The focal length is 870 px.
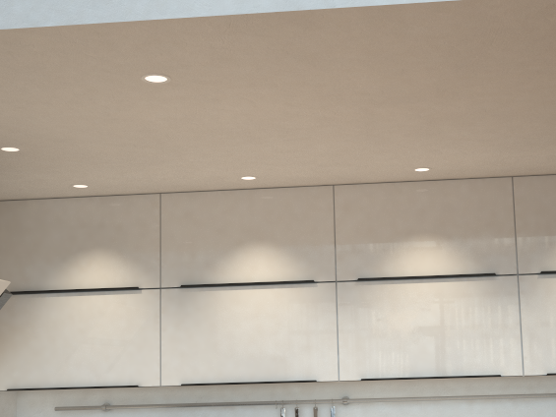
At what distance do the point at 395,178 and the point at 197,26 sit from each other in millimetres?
2004

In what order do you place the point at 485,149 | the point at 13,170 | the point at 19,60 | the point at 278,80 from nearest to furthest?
the point at 19,60
the point at 278,80
the point at 485,149
the point at 13,170

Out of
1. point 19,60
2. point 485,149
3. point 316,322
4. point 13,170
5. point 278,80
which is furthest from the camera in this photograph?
point 316,322

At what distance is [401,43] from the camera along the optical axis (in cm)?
243

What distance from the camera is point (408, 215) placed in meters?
4.16

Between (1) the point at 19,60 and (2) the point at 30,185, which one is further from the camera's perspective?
(2) the point at 30,185

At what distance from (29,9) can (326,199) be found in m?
2.15

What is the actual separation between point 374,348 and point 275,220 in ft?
2.57

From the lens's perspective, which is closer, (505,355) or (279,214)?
(505,355)

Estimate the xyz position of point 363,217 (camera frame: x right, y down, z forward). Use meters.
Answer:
(0.41, 0.05, 4.19)

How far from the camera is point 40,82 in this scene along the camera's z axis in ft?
8.97

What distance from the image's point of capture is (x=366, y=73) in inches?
105

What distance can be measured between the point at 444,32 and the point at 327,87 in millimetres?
536

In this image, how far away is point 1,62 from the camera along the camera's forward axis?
8.42 feet

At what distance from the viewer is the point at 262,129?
3269 mm

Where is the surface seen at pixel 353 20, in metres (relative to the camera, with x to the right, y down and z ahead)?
(0.20, -0.48, 2.26)

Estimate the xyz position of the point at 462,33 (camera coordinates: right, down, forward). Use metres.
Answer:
(0.50, -0.47, 2.36)

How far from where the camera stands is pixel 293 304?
4173 mm

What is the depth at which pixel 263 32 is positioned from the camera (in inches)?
92.5

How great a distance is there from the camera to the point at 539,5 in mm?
2170

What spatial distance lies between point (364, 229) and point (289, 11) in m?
2.09

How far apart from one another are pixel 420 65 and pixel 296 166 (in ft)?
4.38

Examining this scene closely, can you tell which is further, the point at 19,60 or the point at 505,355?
the point at 505,355
